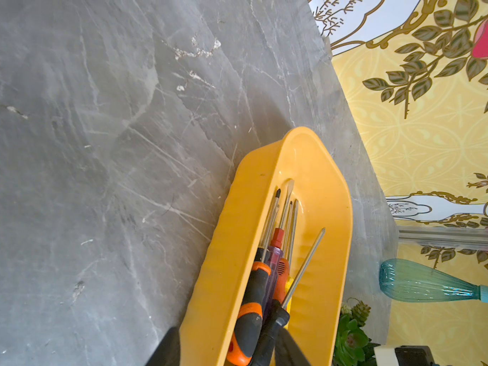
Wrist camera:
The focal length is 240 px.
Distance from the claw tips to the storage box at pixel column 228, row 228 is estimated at 0.113 metres.
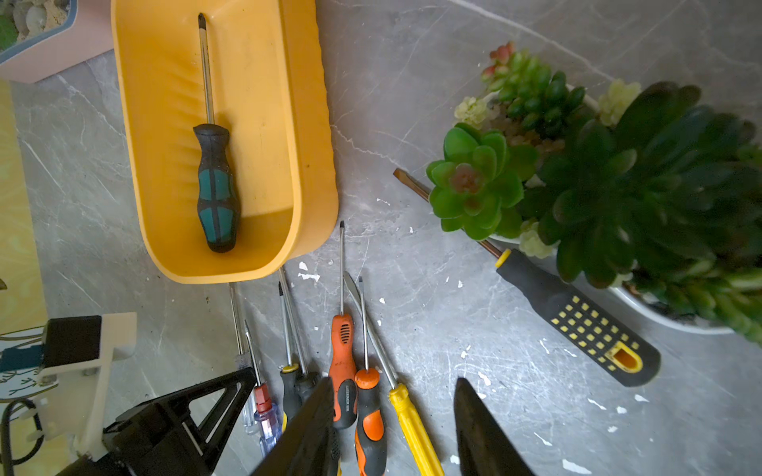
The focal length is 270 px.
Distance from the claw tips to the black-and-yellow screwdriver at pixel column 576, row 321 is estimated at 0.124 metres.
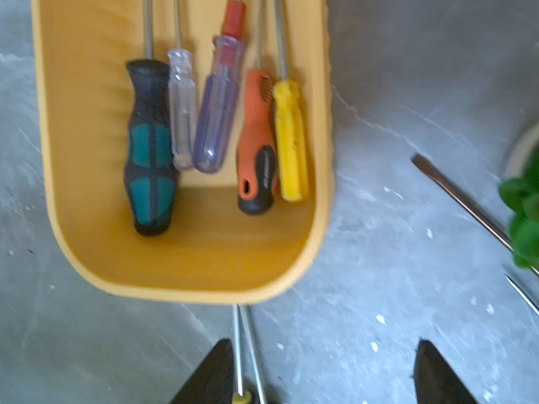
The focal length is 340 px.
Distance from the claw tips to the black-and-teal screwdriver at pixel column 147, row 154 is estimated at 0.177 metres.
